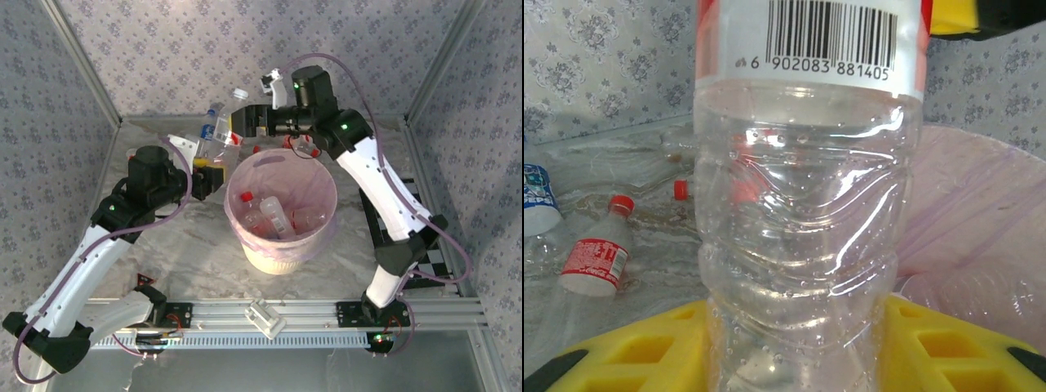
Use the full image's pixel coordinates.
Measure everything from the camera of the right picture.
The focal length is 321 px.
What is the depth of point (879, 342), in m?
0.079
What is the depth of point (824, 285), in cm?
7.3
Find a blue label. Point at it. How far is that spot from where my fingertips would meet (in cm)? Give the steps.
Where the fingertips would meet: at (793, 316), depth ≈ 9.3 cm
Blue label: at (540, 208), depth ≈ 39.2 cm
Ahead = object depth − fingertip depth = 39.2 − 9.3 = 29.9 cm
Right of the fingertips ≈ -30.9 cm
Down from the fingertips ≈ -2.0 cm
Total distance = √(ahead² + right² + down²) = √(29.9² + (-30.9)² + (-2.0)²) = 43.0 cm
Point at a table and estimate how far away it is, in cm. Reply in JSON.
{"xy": [654, 225], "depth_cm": 47.3}
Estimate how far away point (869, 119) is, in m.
0.079
